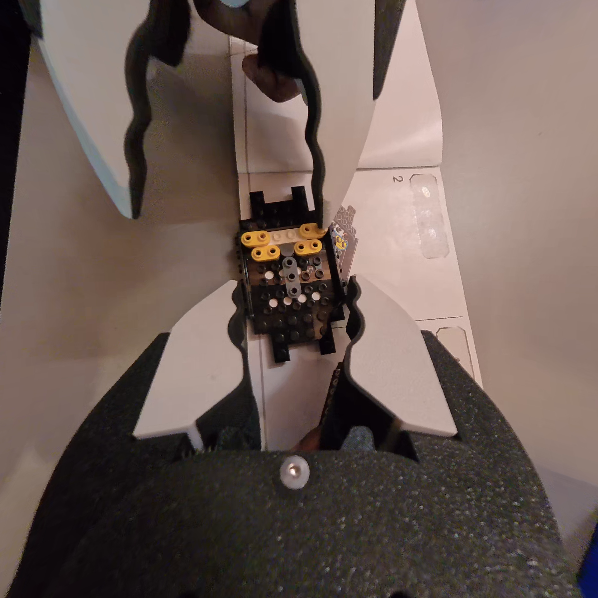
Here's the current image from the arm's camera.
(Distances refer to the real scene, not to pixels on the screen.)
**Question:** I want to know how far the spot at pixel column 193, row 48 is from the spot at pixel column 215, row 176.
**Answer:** Close to 10 cm.

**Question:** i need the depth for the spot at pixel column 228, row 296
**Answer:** 11 cm.

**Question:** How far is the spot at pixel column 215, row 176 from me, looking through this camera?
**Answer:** 16 cm or so.

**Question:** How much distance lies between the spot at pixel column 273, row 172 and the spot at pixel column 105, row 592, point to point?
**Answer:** Roughly 17 cm.

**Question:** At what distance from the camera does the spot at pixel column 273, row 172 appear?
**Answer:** Close to 16 cm.

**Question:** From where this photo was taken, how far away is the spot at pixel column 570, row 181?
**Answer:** Roughly 16 cm.

